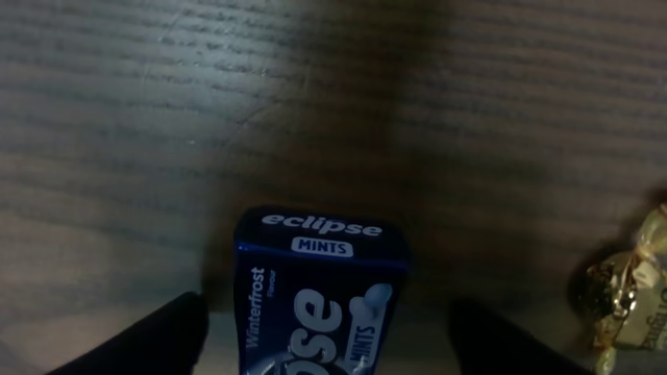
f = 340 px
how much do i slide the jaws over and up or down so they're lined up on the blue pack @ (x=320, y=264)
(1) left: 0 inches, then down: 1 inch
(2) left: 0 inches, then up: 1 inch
(2)

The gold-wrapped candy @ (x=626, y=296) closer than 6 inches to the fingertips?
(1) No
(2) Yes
(2)

